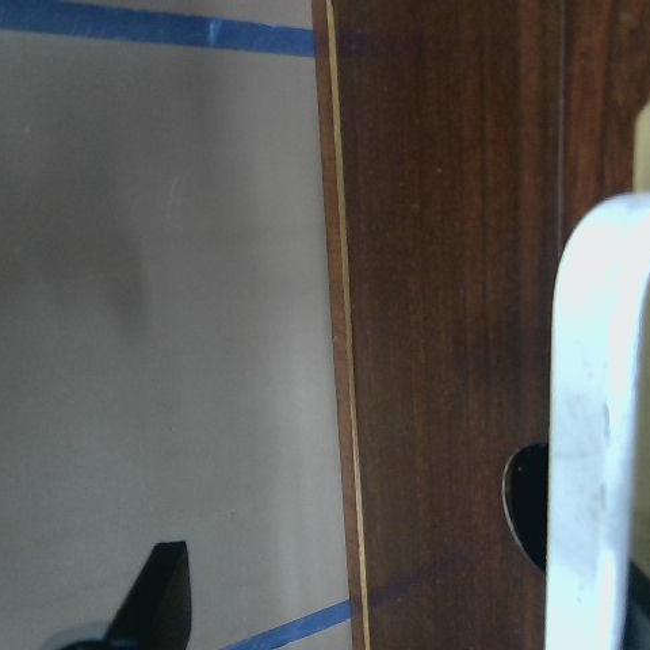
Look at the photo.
Please report the up or down distance, in the wrist camera image, between the gripper's pointing line and the drawer handle at column 588, row 405.
Options: 5.0 cm up | 5.0 cm down
5.0 cm up
What's the depth to the drawer handle at column 588, row 405?
Options: 22.2 cm | 10.8 cm
10.8 cm
how much to nudge the hand left or right for the drawer handle at column 588, row 405
Options: 3.3 cm to the right | 3.3 cm to the left
3.3 cm to the right
